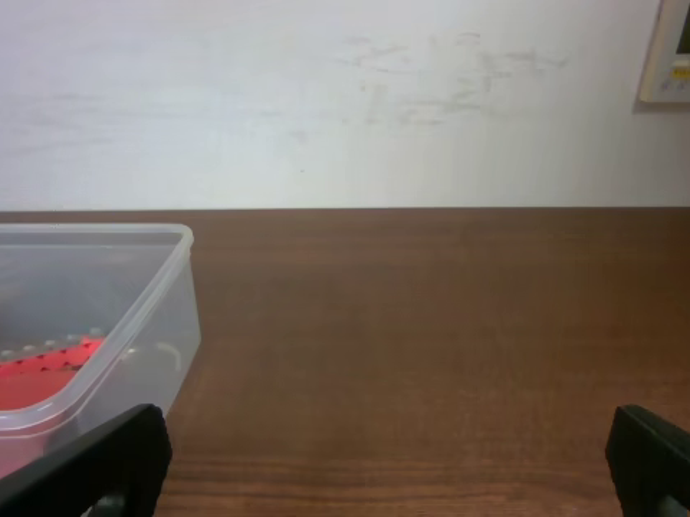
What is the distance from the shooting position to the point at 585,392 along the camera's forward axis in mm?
327

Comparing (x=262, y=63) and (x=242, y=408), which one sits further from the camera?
(x=262, y=63)

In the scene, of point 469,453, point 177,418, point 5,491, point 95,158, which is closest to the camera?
point 5,491

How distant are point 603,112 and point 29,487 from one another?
0.65m

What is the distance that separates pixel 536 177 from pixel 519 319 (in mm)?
270

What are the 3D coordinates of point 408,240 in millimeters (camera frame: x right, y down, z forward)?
(76, -21, 544)

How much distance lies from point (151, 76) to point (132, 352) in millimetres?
419

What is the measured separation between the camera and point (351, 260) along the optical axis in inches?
20.02

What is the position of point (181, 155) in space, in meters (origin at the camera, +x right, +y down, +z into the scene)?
(-0.206, -0.131, 0.612)

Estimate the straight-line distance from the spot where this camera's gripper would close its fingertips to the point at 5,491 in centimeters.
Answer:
6.0

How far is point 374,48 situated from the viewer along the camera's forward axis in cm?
53.8

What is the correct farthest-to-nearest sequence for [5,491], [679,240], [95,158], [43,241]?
1. [95,158]
2. [679,240]
3. [43,241]
4. [5,491]

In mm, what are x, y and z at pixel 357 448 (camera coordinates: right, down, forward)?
(8, 121, 297)

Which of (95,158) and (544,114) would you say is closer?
(544,114)

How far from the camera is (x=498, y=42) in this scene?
52.5 centimetres

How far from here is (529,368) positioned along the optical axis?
0.35m

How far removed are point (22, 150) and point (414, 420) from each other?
0.60m

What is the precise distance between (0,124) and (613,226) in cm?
76.9

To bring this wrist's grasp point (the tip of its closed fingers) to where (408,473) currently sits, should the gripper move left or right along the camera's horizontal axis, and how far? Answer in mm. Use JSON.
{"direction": "right", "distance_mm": 31}

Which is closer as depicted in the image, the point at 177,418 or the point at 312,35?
the point at 177,418

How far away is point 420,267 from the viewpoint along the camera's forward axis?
19.29 inches

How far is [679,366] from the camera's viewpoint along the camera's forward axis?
13.49 inches

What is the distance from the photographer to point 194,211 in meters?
0.64

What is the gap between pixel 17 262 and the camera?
0.38 meters

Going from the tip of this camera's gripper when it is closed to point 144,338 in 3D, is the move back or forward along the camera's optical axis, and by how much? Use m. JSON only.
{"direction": "forward", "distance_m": 0.185}

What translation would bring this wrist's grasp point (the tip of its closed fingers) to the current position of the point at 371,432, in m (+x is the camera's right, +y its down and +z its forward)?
(0.010, 0.081, 0.213)

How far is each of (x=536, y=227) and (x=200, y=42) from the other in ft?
1.50
